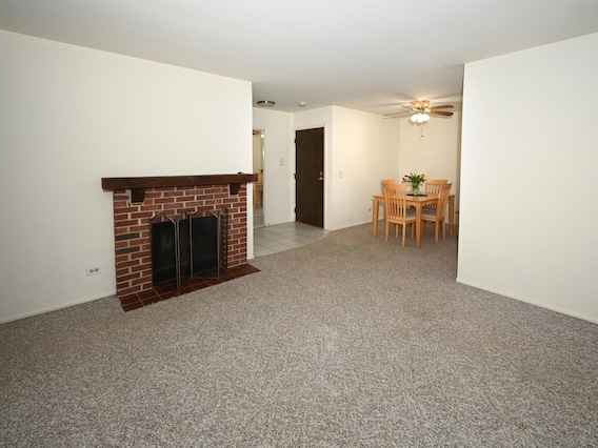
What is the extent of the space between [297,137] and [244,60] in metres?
3.44

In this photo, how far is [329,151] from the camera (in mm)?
6064

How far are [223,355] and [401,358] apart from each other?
1200mm

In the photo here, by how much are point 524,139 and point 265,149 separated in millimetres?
4440

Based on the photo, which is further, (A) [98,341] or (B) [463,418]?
(A) [98,341]

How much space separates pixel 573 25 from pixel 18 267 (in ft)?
15.6

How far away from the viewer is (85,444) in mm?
1570

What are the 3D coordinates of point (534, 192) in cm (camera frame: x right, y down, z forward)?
(215, -28, 292)

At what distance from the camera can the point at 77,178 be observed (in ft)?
9.97

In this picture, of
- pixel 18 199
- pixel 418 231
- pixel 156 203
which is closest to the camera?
pixel 18 199

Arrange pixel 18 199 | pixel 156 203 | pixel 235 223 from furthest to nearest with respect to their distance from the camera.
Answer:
pixel 235 223 > pixel 156 203 > pixel 18 199

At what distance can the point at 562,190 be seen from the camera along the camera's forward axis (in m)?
2.75

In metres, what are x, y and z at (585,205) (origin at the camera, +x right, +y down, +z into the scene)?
(2.38, -0.15, 2.64)

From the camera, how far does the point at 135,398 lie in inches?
73.5

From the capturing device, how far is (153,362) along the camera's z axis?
2198 millimetres

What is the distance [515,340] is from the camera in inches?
93.9

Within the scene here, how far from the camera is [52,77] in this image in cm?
285

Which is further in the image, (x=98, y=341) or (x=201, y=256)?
(x=201, y=256)

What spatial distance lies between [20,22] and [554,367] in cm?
442

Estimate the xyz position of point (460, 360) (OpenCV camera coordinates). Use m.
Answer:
(1.08, 0.91, 2.15)

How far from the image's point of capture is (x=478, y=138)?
3264mm

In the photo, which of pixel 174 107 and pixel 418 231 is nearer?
pixel 174 107

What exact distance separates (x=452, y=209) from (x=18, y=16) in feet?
21.1
